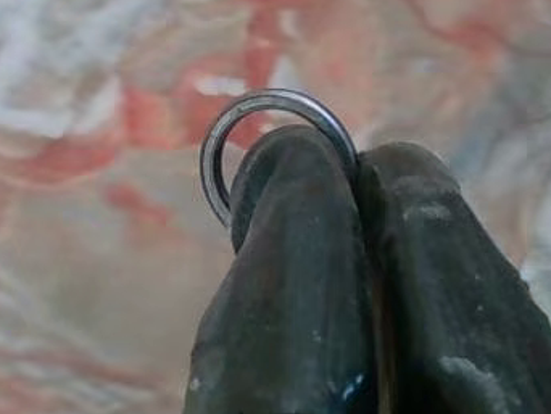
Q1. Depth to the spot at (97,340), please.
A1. Around 42.3 centimeters

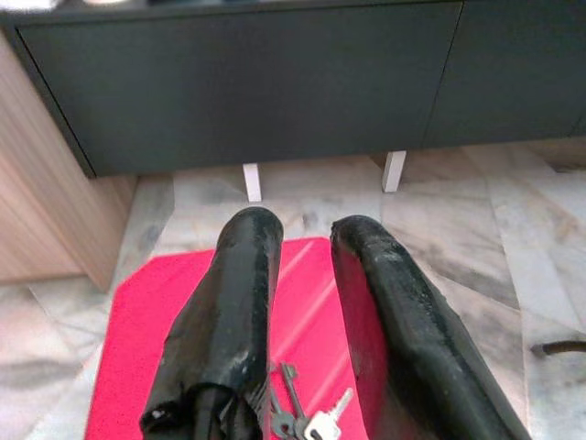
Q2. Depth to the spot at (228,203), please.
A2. Around 104.3 centimeters

